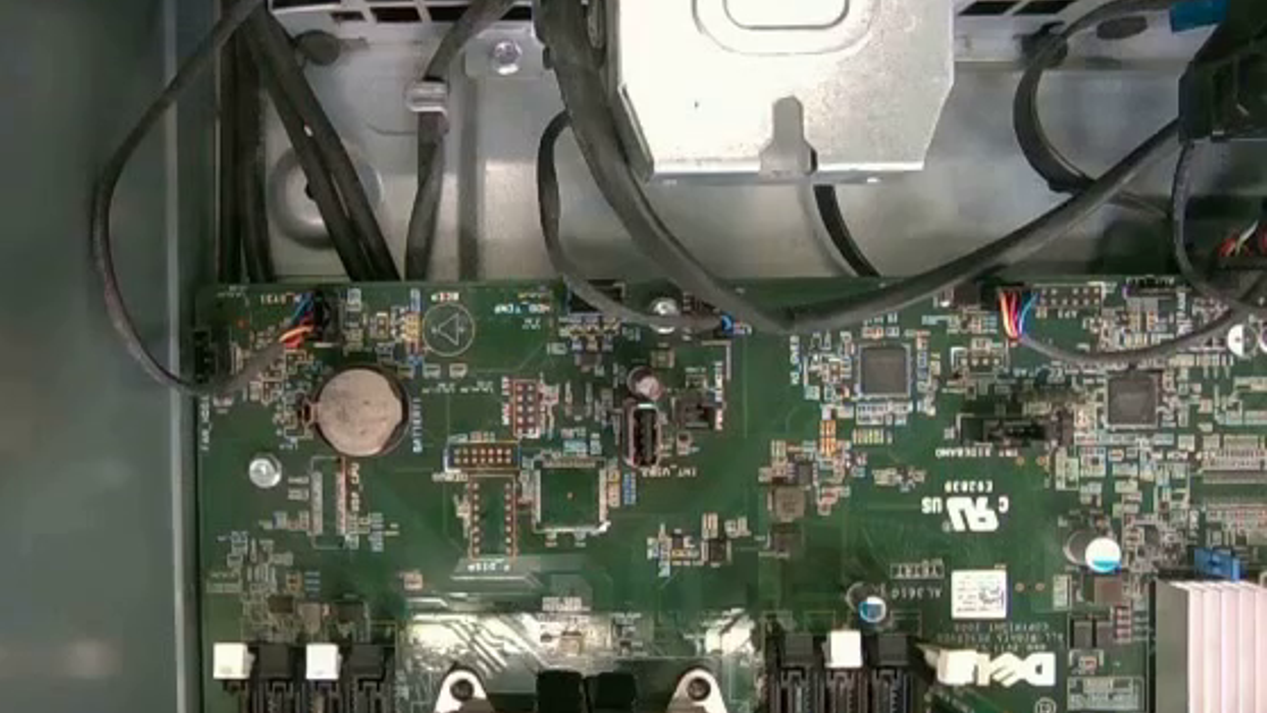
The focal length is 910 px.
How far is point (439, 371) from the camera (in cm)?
21.2
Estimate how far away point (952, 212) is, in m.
0.223
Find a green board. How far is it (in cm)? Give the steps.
Pixel: (907, 459)
Edge pixels: (199, 545), (1149, 594)
Apparent size = √((1149 − 199)² + (594 − 545)²) = 951 px
True size ≈ 22.5 cm
Distance = focal length × true size ÷ apparent size = 910 × 22.5 ÷ 951 = 21.5 cm
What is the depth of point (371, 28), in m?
0.219
